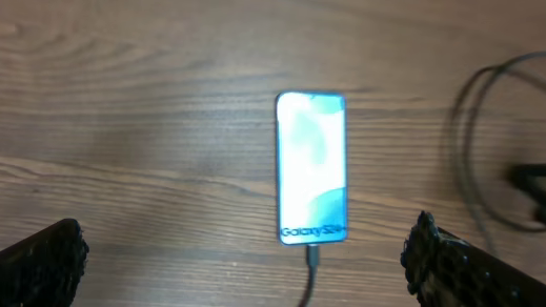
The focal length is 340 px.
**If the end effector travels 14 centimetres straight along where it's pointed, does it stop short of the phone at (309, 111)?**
Yes

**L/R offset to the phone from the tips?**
Right 6.2 centimetres

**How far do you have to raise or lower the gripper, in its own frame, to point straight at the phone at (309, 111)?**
Down 8.1 centimetres

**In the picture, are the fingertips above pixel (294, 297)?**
Yes

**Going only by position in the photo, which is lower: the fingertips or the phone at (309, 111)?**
The fingertips

